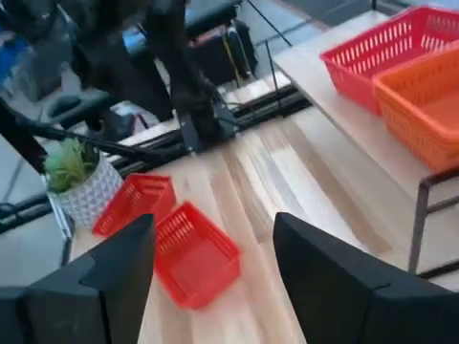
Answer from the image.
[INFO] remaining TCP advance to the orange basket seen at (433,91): 24.8 centimetres
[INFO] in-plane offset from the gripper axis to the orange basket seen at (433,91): Right by 25.5 centimetres / up by 2.2 centimetres
